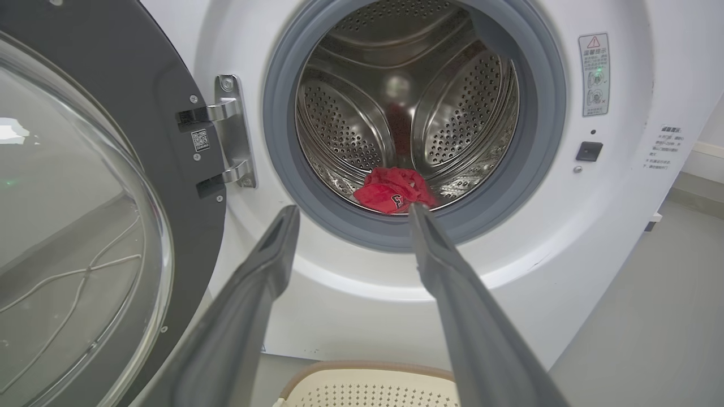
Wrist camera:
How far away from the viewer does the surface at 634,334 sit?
About 62 cm.
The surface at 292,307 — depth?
About 47 cm.
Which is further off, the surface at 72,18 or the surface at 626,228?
The surface at 626,228.
